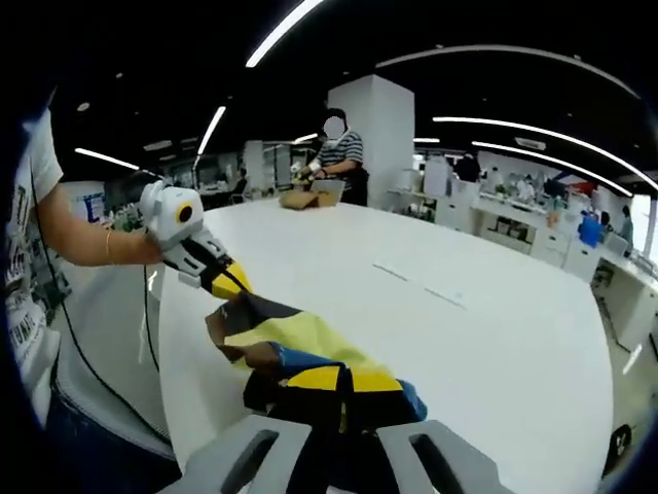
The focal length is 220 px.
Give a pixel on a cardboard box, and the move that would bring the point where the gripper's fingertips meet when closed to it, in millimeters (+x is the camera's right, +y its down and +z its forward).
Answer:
[307, 198], offset (-219, -483, 1217)

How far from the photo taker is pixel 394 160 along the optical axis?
9.292ft

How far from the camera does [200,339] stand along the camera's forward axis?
32.5 cm

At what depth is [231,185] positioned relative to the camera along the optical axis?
14.709ft

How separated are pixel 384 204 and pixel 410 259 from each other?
2.479m

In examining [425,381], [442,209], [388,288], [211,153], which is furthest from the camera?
[211,153]

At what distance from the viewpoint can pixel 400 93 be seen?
8.251 ft

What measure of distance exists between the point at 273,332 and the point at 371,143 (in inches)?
116.15

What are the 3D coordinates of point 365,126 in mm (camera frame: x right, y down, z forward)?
(347, -1906, 2549)

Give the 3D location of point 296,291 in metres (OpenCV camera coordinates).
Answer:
(-0.099, 0.062, 0.486)

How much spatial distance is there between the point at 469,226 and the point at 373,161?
58.27 inches

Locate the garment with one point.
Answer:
[307, 345]

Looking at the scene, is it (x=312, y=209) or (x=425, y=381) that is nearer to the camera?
(x=425, y=381)

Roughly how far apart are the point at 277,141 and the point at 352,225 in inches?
213.27

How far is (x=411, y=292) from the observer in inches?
18.93

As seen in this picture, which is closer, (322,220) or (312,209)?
(322,220)

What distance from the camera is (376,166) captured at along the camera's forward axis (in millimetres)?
2680

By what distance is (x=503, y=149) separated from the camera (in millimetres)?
4135

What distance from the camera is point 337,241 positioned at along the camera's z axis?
0.799m

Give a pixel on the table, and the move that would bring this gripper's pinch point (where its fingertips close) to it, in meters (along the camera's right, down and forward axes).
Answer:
(463,340), offset (0.209, 0.080, 0.203)
